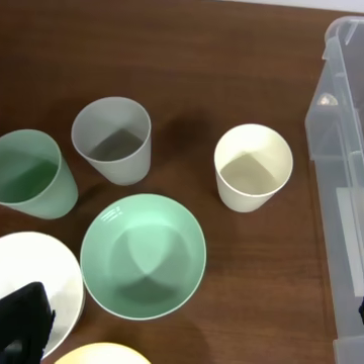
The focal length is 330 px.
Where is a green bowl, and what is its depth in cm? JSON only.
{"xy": [144, 254], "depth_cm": 35.8}
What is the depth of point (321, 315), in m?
0.34
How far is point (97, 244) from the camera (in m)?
0.34
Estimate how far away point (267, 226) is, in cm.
37.8
